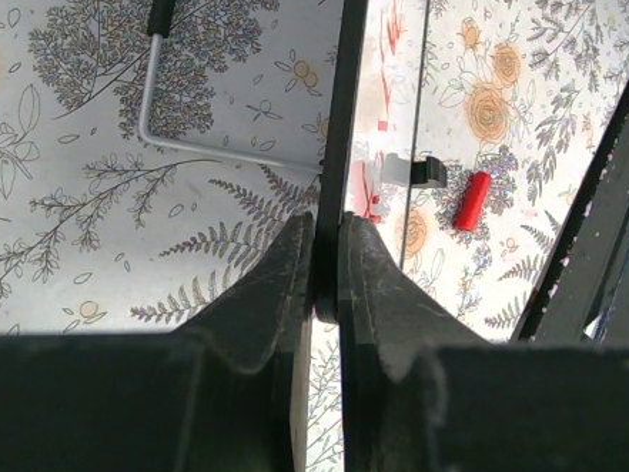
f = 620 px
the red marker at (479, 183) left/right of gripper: Right
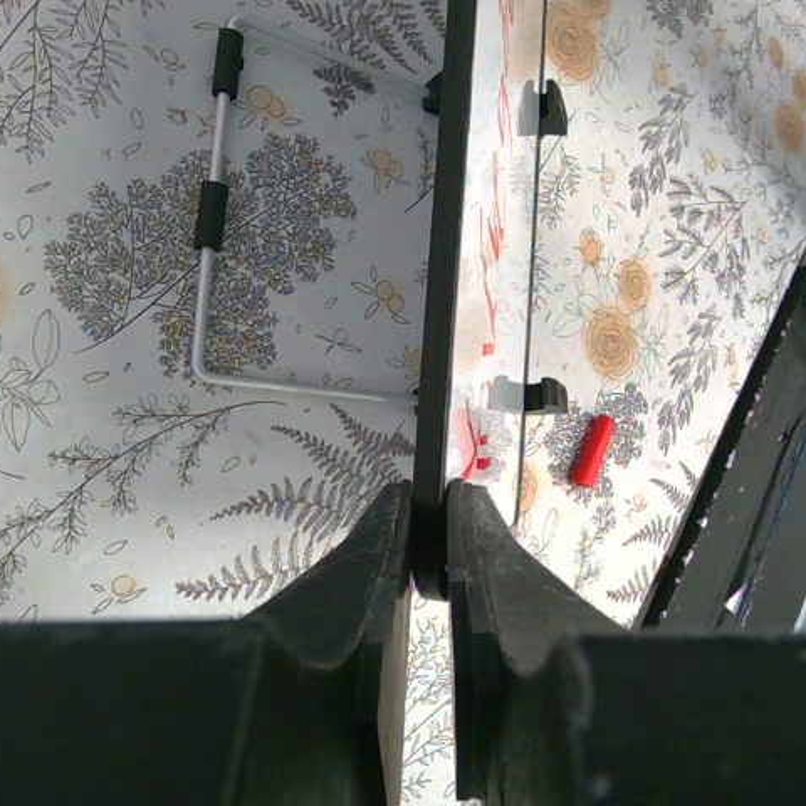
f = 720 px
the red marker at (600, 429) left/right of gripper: Right
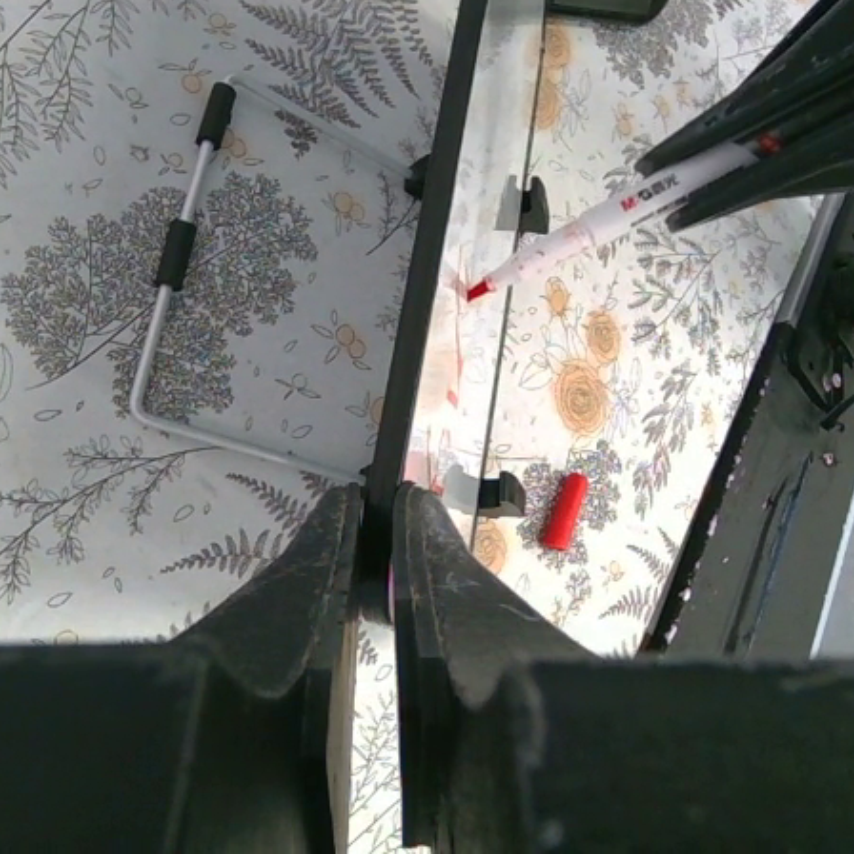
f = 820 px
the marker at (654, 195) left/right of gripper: Right
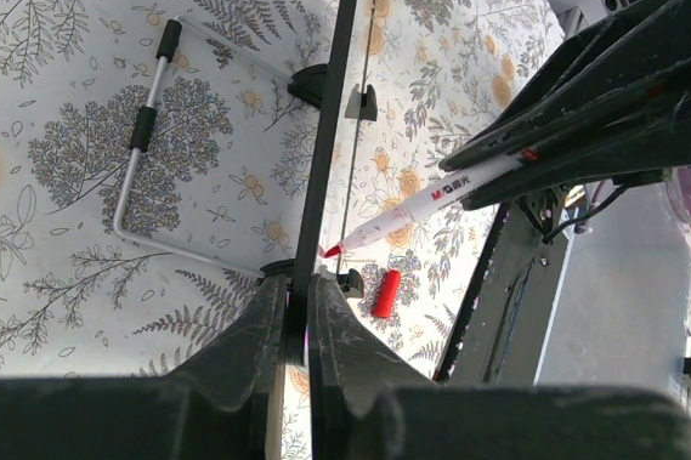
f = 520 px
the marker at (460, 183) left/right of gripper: Right
